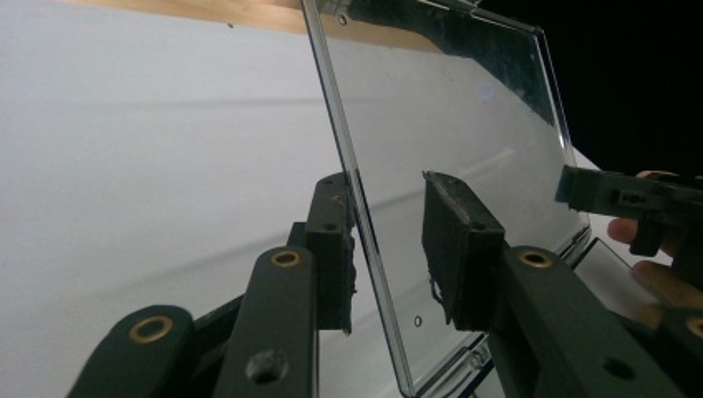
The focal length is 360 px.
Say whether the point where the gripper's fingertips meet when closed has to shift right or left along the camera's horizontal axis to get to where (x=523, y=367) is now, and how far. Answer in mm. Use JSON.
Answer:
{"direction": "right", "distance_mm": 20}

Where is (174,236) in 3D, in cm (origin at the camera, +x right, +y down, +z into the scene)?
(-6.9, 1.5, 14.2)

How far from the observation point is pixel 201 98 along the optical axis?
20.7cm

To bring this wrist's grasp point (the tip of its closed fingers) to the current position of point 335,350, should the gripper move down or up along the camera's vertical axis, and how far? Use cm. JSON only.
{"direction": "down", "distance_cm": 5.3}

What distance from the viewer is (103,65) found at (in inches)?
7.50

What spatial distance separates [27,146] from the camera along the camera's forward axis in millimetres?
141

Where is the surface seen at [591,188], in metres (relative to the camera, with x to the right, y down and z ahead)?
(0.134, -0.006, 0.197)

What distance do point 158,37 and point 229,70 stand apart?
4.8cm

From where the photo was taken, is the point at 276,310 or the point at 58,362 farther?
the point at 58,362

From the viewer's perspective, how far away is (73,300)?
11.2 centimetres

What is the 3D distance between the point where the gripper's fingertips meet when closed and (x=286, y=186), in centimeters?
8.9

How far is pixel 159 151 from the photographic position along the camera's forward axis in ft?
0.55

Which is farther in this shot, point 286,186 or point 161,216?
point 286,186

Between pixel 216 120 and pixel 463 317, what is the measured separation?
173 millimetres

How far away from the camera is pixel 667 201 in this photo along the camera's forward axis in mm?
182

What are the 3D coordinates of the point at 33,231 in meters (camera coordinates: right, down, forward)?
(-0.107, 0.011, 0.121)

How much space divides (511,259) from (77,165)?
163 mm

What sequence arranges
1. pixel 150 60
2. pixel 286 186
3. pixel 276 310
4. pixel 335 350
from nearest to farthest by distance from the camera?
pixel 276 310
pixel 335 350
pixel 286 186
pixel 150 60

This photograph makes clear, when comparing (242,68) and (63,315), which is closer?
(63,315)

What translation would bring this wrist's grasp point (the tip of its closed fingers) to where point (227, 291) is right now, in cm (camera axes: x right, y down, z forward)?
(-5.7, 2.9, 2.4)

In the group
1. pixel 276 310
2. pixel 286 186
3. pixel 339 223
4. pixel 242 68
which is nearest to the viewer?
pixel 276 310

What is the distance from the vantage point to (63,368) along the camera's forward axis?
0.10 metres

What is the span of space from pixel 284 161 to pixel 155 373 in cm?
15.9

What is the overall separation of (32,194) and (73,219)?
0.68 inches

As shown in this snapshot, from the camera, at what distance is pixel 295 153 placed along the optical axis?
0.21 metres

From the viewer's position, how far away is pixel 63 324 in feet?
0.35

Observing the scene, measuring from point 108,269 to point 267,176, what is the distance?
84 mm
